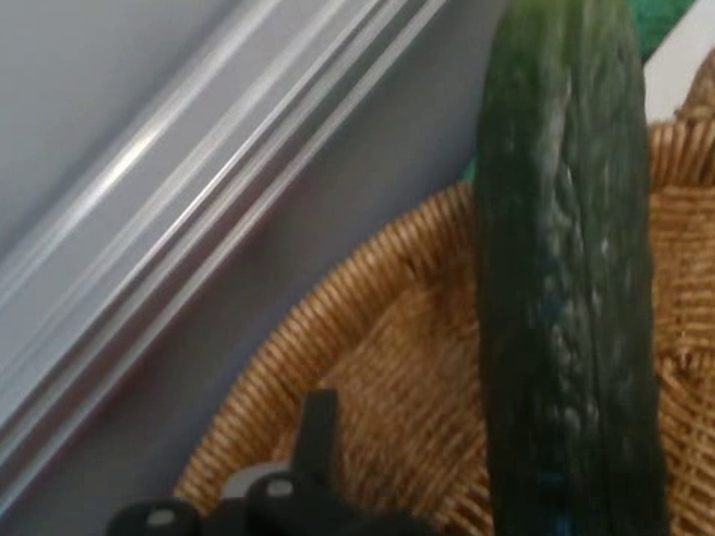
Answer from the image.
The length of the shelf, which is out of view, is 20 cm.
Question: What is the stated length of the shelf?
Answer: 20 cm

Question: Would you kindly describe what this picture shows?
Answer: The picture shows a long green cucumber over a brown woven basket, with ridged silvery metallic strips on a grey surface to the left and black gripper parts at the bottom edge.

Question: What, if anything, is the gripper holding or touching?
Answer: The gripper does not appear to be holding anything, although its contact with nearby objects cannot be fully determined from this view.

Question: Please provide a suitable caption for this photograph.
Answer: A dark green cucumber above a woven wicker basket.

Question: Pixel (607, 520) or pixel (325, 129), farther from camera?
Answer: Pixel (325, 129)

